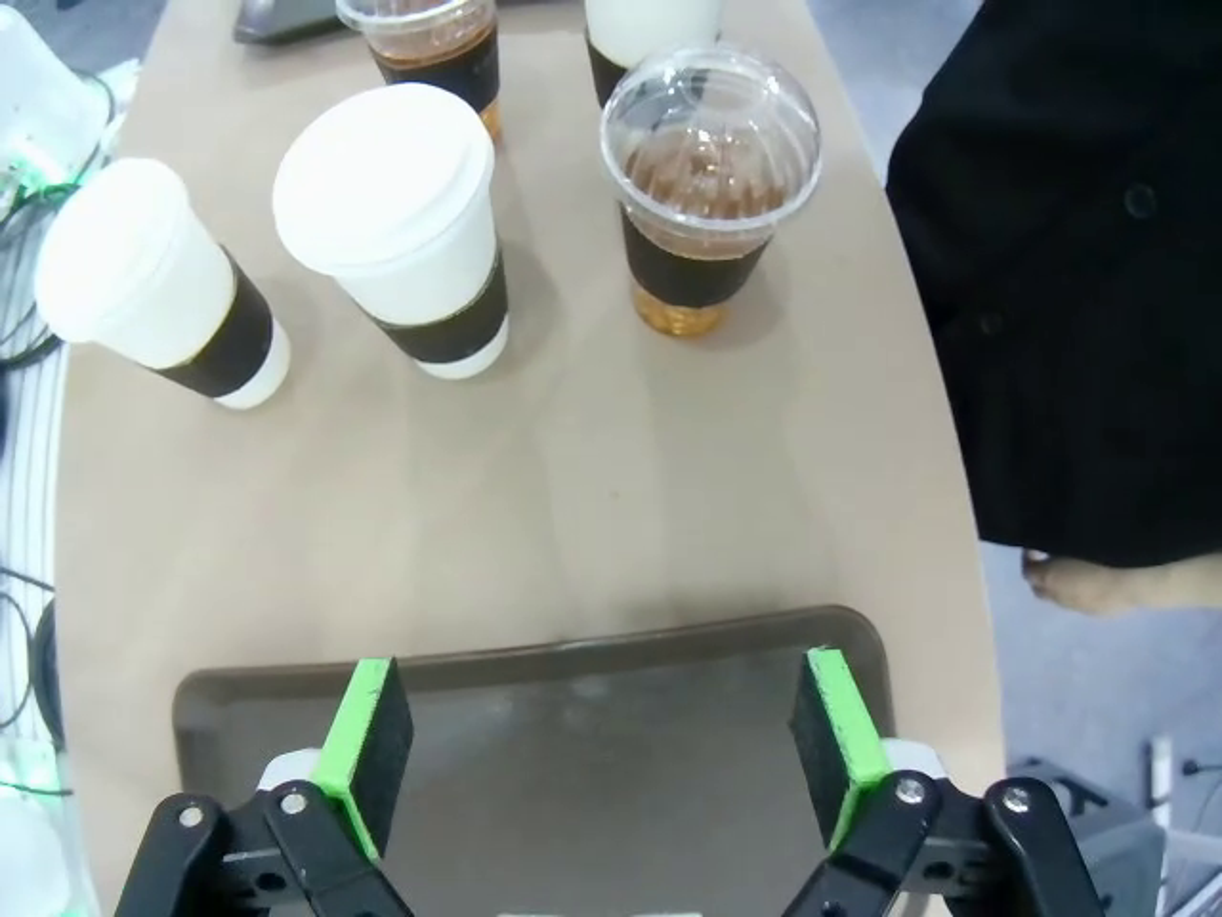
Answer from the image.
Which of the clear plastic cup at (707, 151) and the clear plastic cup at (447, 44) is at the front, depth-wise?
The clear plastic cup at (707, 151)

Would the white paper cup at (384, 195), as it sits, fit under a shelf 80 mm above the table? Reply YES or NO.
NO

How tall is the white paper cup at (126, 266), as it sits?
166 mm

